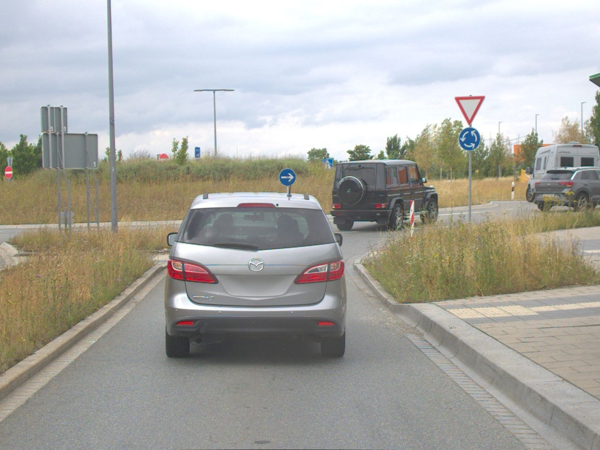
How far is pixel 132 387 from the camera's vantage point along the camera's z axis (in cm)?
1077

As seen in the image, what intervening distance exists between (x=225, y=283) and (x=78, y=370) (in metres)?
1.53

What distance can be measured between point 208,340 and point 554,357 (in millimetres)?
3082

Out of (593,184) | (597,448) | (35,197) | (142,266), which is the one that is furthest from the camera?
(35,197)

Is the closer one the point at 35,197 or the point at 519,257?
the point at 519,257

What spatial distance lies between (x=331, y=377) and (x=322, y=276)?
35.8 inches

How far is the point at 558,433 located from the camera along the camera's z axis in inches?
326

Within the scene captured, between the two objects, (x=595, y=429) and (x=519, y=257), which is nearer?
(x=595, y=429)

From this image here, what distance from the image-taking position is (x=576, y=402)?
342 inches

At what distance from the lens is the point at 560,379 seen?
9.65 metres

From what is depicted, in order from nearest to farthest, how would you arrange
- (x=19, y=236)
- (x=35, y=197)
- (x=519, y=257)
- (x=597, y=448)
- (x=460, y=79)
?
(x=597, y=448)
(x=519, y=257)
(x=460, y=79)
(x=19, y=236)
(x=35, y=197)

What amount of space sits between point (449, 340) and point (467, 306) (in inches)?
101

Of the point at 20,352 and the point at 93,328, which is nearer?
the point at 20,352

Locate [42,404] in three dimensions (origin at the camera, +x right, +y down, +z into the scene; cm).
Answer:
(-190, 132, 948)

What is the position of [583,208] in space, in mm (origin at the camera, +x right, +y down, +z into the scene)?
(8426, -483, 38355)

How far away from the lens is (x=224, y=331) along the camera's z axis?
38.0ft

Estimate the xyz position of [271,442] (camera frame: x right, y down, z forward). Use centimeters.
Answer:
(-18, 137, 815)

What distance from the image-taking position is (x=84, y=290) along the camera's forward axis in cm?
1633

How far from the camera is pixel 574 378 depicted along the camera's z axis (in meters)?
9.77

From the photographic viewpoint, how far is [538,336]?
489 inches

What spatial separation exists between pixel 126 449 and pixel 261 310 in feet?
12.3

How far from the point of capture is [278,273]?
11.6 meters

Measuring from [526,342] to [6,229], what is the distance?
30592 millimetres
